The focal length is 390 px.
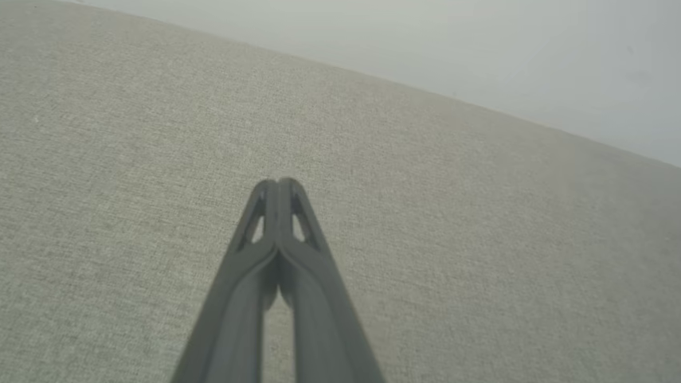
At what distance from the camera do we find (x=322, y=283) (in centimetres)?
7.2

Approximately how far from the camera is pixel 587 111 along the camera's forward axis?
0.710m

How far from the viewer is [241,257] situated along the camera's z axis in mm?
78

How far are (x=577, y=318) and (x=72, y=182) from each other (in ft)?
1.066

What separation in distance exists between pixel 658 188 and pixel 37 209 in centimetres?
59.0

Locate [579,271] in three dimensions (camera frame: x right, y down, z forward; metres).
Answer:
(0.170, 0.057, 0.300)

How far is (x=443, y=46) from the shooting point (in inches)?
24.81

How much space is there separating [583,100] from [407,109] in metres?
0.443

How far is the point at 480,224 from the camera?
30.2 cm

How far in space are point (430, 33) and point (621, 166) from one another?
316mm

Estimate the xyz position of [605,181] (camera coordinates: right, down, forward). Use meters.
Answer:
(0.274, -0.012, 0.430)

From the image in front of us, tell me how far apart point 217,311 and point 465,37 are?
0.653 meters

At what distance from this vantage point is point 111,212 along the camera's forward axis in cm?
20.7

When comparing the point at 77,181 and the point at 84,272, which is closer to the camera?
the point at 84,272

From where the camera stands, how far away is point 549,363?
239mm

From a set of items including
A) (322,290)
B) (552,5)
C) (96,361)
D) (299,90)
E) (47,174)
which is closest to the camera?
(322,290)

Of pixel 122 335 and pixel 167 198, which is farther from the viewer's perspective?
pixel 167 198

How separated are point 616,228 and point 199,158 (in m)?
0.352

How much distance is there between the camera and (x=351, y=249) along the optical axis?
246 millimetres

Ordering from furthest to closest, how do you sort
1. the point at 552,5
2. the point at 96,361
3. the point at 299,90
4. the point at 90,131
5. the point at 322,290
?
the point at 552,5
the point at 299,90
the point at 90,131
the point at 96,361
the point at 322,290

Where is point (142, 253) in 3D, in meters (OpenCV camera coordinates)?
(-0.105, 0.033, 0.197)

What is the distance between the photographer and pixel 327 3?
581 mm

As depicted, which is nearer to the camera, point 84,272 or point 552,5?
point 84,272
